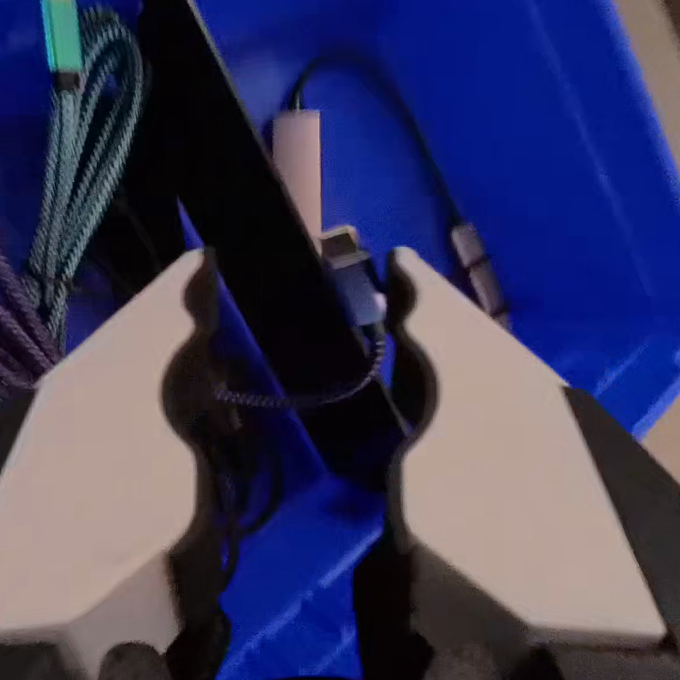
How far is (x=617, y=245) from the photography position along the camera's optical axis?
273mm

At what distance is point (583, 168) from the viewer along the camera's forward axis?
265 mm

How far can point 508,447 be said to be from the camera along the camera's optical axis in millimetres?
85

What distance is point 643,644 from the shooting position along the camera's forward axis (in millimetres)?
65

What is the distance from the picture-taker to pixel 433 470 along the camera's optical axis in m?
0.081

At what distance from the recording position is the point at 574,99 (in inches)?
9.97

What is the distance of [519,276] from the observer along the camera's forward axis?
0.317 metres

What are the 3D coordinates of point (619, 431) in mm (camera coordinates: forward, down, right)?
(89, 12, 37)

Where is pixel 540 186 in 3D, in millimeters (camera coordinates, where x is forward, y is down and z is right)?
(282, -69, 86)

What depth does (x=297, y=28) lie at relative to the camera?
27.7 centimetres

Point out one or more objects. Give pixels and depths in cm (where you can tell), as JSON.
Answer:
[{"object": "blue bin", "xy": [572, 51], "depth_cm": 24.4}, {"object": "grey usb-c plug", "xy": [354, 269]}]
